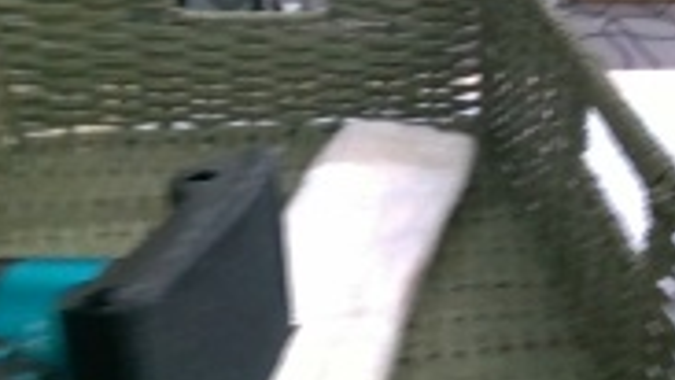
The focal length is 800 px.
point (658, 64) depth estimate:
214.2 centimeters.
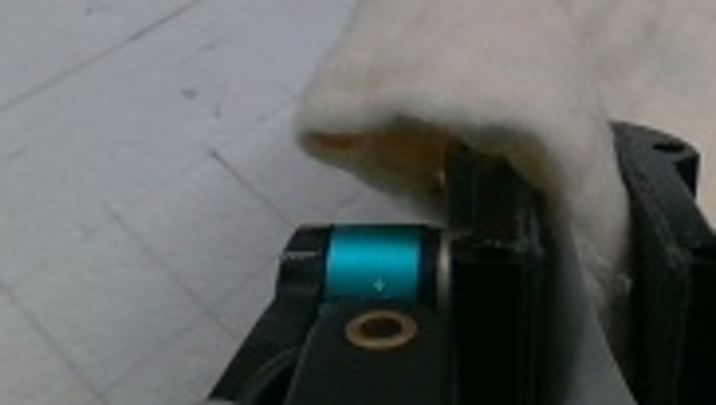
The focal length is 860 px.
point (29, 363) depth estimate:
13.6 centimeters.
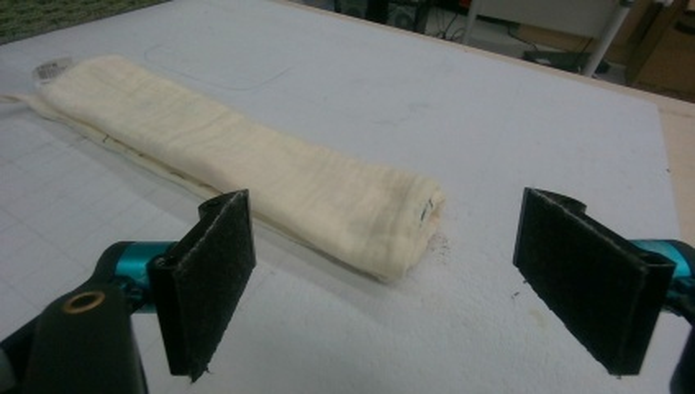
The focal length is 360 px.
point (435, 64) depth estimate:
37.9 centimeters.
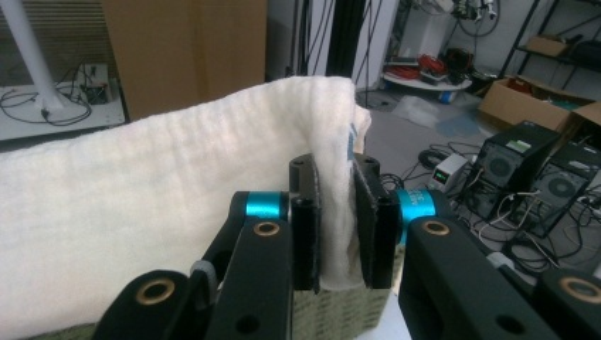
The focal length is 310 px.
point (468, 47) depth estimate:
280.1 centimeters.
